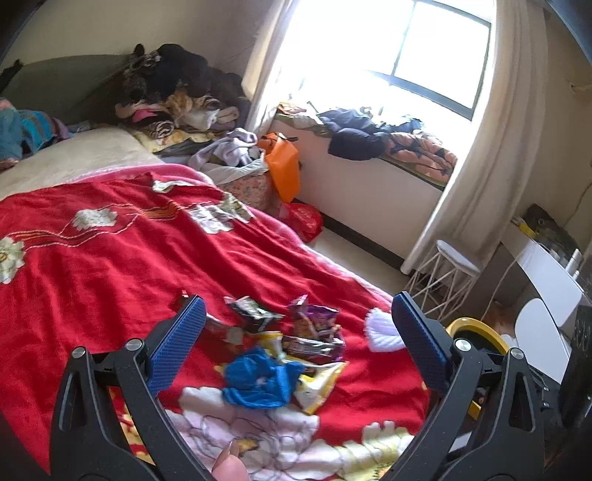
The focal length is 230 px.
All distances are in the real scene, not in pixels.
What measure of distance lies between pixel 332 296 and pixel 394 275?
4.193 ft

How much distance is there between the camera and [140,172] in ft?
1.701

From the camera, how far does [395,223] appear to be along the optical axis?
1.458m

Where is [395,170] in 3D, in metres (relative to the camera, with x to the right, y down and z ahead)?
(0.650, -0.427, 1.349)

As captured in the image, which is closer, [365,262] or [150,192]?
[150,192]

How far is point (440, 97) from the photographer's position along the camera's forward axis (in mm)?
1512

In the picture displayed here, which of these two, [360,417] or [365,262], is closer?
[360,417]

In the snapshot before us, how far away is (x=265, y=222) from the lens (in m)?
0.475

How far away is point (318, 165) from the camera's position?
5.358 ft

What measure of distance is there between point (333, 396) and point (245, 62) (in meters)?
2.412

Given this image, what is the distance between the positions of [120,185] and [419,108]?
2.291 m

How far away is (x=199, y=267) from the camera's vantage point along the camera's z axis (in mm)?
315

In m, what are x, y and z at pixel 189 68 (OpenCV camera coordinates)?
(-0.722, -1.133, 1.106)

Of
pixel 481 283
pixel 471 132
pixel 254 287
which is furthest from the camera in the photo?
pixel 481 283

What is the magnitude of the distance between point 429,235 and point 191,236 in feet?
3.946

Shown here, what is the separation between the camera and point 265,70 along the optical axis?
141.8cm

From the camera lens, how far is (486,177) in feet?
3.128

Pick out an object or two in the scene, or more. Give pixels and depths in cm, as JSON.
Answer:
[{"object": "blue wad", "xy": [259, 377], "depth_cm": 18.4}, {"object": "red blanket", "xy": [111, 259], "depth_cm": 24.9}]
